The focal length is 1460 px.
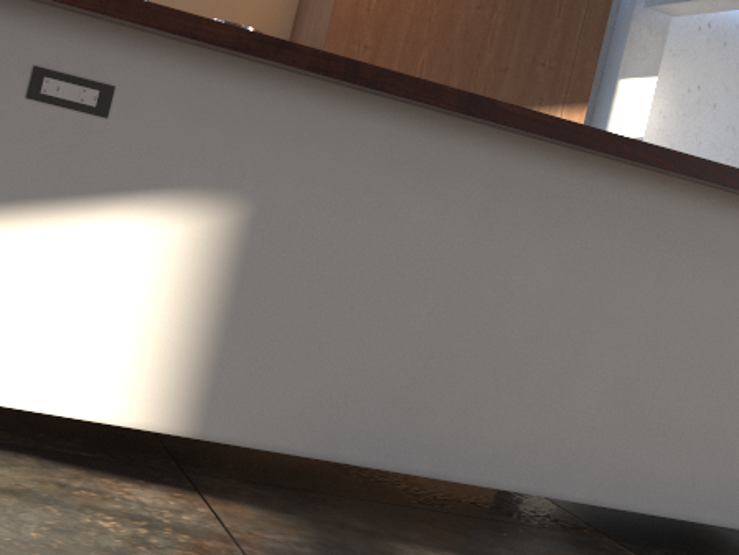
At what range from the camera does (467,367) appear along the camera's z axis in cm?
333

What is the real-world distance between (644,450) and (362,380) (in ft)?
2.41

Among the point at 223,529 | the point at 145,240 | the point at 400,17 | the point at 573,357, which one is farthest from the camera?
the point at 400,17

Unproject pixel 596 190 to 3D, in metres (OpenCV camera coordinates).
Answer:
(0.53, -0.20, 3.37)

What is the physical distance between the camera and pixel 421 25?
17.7 ft

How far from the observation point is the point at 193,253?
312 centimetres

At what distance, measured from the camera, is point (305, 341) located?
3.21m

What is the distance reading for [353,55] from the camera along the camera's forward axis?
5334 millimetres

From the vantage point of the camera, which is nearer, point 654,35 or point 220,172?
point 220,172

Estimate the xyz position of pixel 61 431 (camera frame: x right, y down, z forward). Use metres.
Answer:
(-0.70, 0.35, 3.49)

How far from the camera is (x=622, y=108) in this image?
50.7 feet

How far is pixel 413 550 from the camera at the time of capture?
3054 millimetres

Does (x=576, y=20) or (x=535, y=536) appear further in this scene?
(x=576, y=20)

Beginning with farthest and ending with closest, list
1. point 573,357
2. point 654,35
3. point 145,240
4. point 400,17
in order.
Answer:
1. point 654,35
2. point 400,17
3. point 573,357
4. point 145,240

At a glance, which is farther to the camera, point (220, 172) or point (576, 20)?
point (576, 20)

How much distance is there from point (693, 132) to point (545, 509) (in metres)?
12.9

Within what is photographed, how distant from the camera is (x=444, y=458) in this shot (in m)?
3.33

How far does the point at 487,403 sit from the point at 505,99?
2388mm

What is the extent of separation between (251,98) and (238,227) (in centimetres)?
27

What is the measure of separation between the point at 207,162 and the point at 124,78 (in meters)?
0.24

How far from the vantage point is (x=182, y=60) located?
3064mm

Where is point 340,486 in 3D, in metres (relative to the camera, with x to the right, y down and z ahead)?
(-0.07, 0.50, 3.58)

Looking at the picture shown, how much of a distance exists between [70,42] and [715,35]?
14026mm
